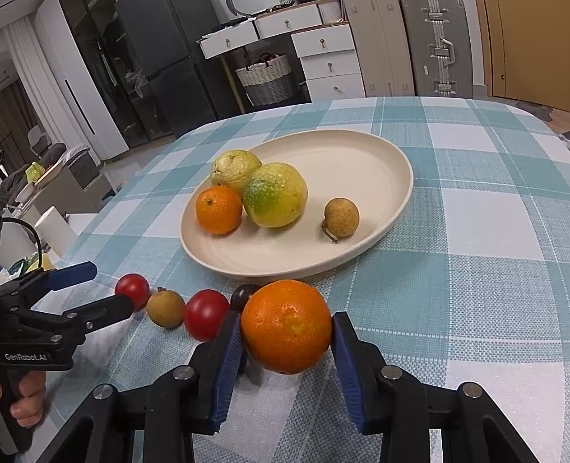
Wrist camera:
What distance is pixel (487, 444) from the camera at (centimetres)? 4.2
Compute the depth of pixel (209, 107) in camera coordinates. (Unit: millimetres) 1926
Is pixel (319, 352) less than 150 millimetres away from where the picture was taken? yes
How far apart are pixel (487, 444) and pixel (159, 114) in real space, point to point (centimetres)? 281.4
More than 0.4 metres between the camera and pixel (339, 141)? no
